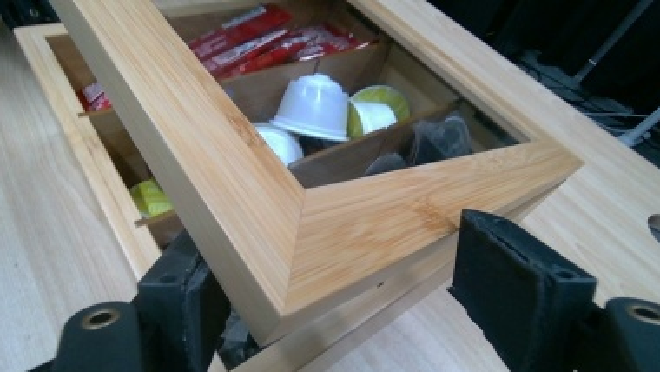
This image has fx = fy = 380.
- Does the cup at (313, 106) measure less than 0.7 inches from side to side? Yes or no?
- No.
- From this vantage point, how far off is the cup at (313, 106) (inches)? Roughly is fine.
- 9 inches.
